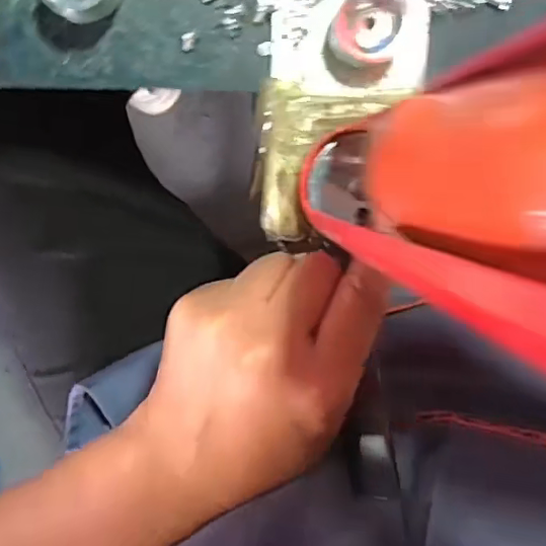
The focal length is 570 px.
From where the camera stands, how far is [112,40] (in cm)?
25.9

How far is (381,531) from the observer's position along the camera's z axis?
0.699 ft

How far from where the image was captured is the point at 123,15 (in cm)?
25.6

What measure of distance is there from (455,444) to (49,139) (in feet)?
1.221

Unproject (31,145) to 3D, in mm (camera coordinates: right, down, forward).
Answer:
(-199, -106, 442)

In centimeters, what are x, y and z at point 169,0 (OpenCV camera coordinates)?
(-5.0, -13.3, 25.6)

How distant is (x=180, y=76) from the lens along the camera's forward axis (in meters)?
0.268

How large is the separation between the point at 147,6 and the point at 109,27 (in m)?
0.021

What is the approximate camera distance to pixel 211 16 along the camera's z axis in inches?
10.28

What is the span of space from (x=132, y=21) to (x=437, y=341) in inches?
9.49

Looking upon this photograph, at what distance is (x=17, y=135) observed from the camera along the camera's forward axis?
1.405 ft

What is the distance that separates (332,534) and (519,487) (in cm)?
6.9

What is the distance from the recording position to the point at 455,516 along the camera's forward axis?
0.213 meters

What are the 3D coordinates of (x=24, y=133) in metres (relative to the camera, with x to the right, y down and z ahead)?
(-0.202, -0.114, 0.432)

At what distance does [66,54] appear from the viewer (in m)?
0.259

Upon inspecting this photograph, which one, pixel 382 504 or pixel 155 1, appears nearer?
pixel 382 504

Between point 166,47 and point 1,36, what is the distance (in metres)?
0.082

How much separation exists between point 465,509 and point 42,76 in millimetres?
253

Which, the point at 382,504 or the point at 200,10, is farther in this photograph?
the point at 200,10

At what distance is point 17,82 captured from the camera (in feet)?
0.863
